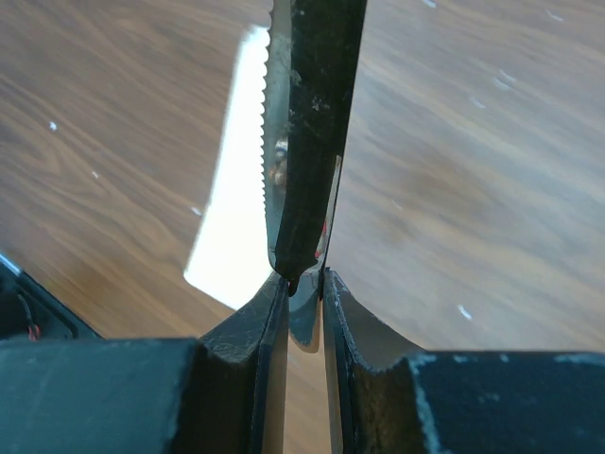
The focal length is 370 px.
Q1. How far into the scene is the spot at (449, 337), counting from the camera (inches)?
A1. That's 12.3 inches.

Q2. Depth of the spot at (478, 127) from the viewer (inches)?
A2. Roughly 11.0 inches from the viewpoint.

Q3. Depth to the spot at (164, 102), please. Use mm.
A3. Its depth is about 383 millimetres.

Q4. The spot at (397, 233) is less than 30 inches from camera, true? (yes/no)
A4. yes

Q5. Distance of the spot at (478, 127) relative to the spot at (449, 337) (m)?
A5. Just about 0.172 metres.

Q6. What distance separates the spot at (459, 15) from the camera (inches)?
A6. About 10.7 inches from the camera.

